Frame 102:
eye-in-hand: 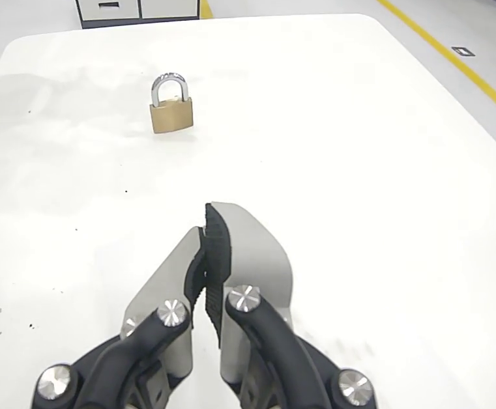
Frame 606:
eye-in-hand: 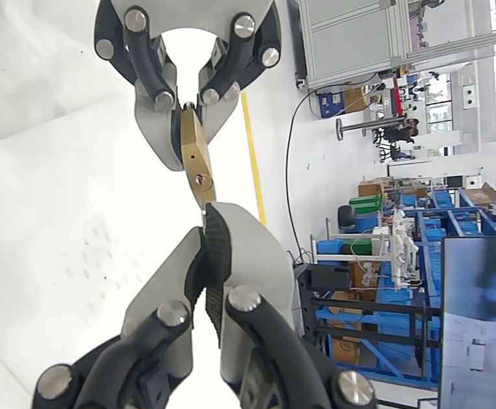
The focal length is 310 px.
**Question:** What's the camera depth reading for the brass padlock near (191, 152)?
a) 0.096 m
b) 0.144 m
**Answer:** b)

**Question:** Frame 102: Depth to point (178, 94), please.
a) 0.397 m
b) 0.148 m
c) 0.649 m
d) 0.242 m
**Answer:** a)

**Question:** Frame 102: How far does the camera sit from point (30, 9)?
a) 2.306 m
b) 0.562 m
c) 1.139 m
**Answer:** a)

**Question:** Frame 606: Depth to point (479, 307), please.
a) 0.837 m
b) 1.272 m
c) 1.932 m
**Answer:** c)

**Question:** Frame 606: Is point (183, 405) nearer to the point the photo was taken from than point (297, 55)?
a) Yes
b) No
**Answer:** a)

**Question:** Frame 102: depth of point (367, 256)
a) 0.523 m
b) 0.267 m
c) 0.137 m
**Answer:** b)

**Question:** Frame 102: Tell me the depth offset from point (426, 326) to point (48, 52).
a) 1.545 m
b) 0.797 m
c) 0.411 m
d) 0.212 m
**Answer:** d)

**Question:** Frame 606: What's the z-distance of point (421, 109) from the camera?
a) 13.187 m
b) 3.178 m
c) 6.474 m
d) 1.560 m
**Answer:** c)

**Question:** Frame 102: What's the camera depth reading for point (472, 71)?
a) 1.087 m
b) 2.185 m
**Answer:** b)

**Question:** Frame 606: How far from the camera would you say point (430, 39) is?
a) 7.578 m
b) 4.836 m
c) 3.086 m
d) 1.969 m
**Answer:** c)

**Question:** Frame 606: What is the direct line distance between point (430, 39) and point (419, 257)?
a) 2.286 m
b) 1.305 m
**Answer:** a)

